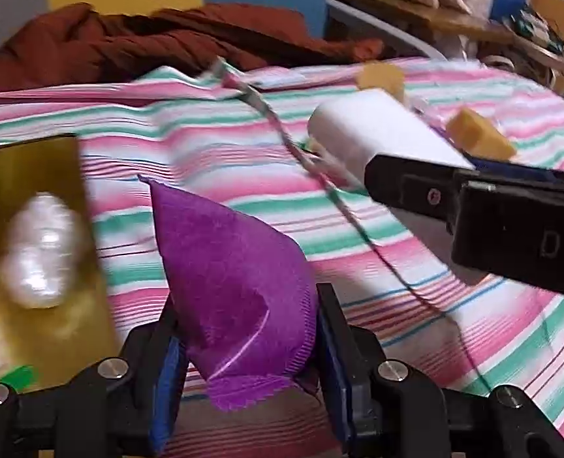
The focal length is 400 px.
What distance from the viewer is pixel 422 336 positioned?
0.707 ft

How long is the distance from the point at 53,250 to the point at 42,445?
151 millimetres

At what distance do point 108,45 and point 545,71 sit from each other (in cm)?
216.6

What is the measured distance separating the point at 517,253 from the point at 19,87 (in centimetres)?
54.9

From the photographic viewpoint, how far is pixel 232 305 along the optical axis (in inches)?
3.57

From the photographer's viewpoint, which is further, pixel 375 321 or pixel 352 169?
pixel 375 321

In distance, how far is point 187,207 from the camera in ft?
0.33

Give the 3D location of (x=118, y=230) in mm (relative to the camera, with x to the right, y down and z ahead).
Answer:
(-105, 3, 245)

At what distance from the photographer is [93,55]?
46.8 cm

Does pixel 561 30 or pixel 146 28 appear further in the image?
pixel 561 30

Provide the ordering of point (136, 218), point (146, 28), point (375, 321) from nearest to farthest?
1. point (375, 321)
2. point (136, 218)
3. point (146, 28)

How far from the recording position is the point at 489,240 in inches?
3.29

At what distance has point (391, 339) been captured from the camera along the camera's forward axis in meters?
0.21

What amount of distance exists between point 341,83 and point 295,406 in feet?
1.39

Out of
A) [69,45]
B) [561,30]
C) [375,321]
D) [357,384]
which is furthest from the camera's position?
[561,30]

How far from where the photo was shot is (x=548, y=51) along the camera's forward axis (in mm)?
1416

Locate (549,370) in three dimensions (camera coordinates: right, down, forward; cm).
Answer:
(17.1, 9.4, 20.3)

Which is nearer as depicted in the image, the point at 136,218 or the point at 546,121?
the point at 136,218

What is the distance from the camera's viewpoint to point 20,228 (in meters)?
0.19

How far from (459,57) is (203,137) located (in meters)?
1.11

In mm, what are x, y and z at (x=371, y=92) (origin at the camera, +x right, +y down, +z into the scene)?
(43, -63, 177)

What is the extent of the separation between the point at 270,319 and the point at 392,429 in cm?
3.7

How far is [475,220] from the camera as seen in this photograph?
8.5 centimetres
